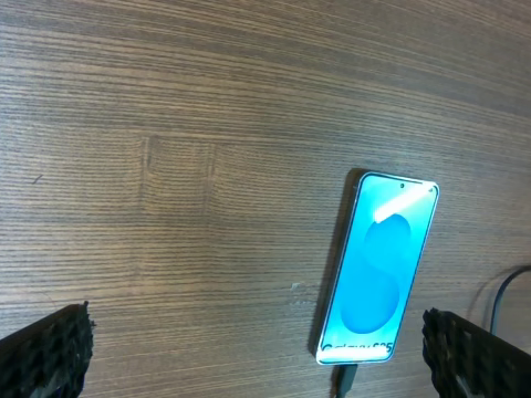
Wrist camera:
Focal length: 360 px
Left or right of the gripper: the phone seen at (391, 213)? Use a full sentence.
Measured against the claw, the phone seen at (391, 213) lies right.

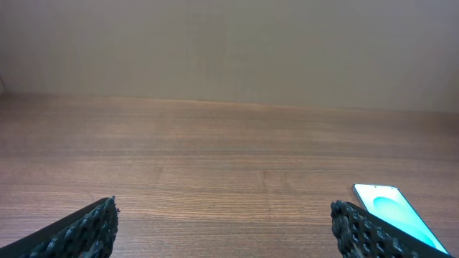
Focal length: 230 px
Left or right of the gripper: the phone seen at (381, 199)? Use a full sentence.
Measured against the claw, the phone seen at (381, 199) lies right.

